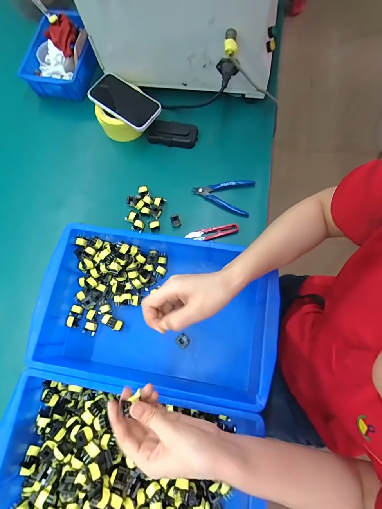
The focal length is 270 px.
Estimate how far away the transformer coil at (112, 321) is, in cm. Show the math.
Edges: (102, 316), (122, 328)
Physical size ≈ 4.2 cm
Size in the image = √((122 − 102)² + (328 − 316)²) = 23 px
Distance from the camera = focal length × physical size ÷ size in the image = 270 × 4.2 ÷ 23 = 49.3 cm
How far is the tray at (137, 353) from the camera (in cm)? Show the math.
Edges: (40, 286), (278, 335)
Physical size ≈ 41.3 cm
Size in the image = √((278 − 40)² + (335 − 286)²) = 243 px
Distance from the camera = focal length × physical size ÷ size in the image = 270 × 41.3 ÷ 243 = 45.9 cm
